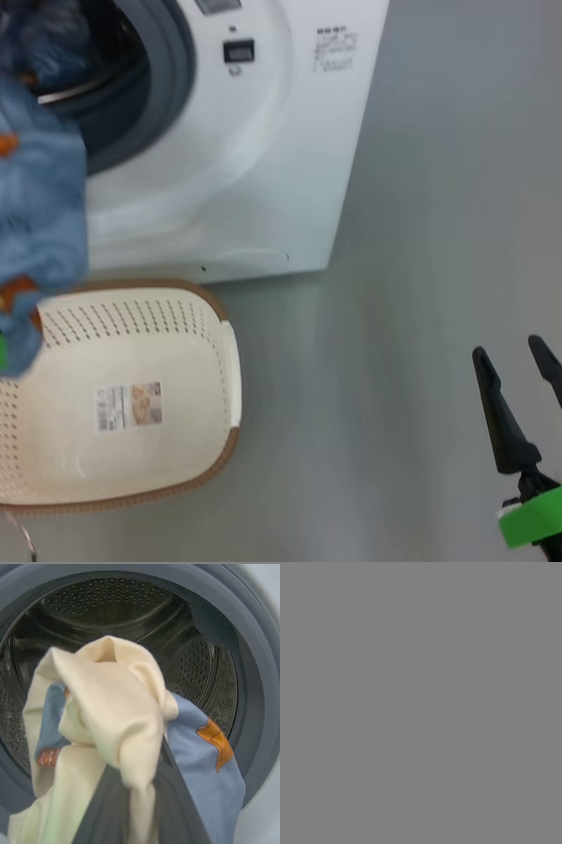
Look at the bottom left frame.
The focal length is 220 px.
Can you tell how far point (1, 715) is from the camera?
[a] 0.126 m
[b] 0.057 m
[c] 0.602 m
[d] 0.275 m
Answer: d
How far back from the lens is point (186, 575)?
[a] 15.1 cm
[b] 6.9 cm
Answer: a
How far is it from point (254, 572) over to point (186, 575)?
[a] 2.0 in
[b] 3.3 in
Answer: a
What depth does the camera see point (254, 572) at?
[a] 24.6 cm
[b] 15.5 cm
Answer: b
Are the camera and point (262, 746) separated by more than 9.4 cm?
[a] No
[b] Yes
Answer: b
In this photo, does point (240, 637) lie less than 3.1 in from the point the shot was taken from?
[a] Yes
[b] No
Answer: b
